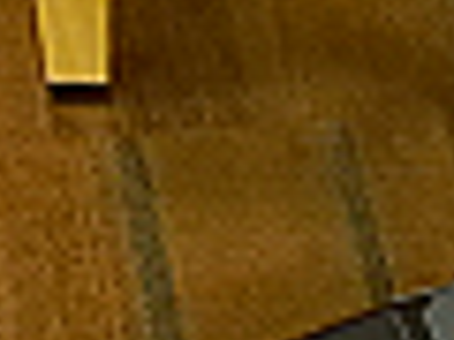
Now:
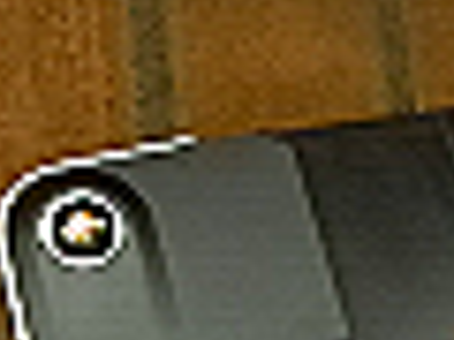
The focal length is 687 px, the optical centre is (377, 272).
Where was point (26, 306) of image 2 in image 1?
out of view
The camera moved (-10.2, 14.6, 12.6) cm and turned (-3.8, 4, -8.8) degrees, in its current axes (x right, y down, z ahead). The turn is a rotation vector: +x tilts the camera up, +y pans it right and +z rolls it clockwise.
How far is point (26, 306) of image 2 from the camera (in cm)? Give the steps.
In image 1: out of view, so can't triangulate
Depth ~ 46.2 cm
